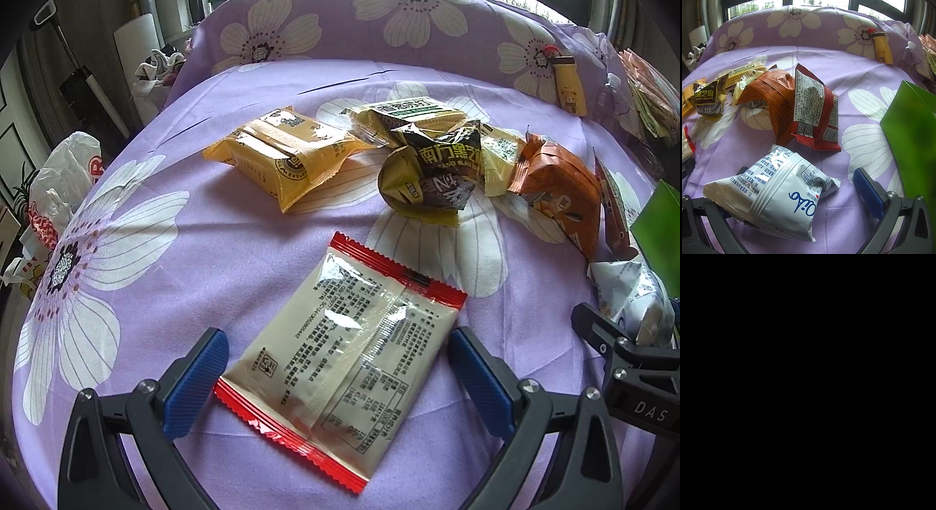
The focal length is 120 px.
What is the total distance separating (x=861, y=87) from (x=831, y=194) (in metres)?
0.194

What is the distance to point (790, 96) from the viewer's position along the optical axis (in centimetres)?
11.0

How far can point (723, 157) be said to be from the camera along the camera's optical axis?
0.338 feet

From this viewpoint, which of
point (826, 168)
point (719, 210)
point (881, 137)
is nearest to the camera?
point (719, 210)

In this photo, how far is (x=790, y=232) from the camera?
0.047 meters

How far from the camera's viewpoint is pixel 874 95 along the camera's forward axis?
7.61 inches

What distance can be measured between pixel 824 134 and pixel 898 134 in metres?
0.088

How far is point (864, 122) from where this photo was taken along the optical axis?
0.148 m

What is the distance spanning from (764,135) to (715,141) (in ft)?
0.221

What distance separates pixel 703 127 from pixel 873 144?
23.1 cm

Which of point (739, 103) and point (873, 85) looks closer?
point (739, 103)

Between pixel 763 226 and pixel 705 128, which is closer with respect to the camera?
pixel 763 226

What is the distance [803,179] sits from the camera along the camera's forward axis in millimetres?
68

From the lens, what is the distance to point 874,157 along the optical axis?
115mm

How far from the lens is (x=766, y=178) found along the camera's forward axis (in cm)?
5.8

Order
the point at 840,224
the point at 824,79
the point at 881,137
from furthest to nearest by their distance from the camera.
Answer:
1. the point at 824,79
2. the point at 881,137
3. the point at 840,224

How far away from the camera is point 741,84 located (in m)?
0.145

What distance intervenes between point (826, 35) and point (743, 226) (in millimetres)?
551

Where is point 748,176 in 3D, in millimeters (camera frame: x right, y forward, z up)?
(-34, 56, -27)

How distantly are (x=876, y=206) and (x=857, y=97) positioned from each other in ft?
0.531

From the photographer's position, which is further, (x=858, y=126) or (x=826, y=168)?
(x=858, y=126)

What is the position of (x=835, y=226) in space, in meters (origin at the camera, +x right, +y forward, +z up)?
(0.022, 0.070, -0.078)

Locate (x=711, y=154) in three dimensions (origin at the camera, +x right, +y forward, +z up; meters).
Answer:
(-0.113, 0.103, -0.030)
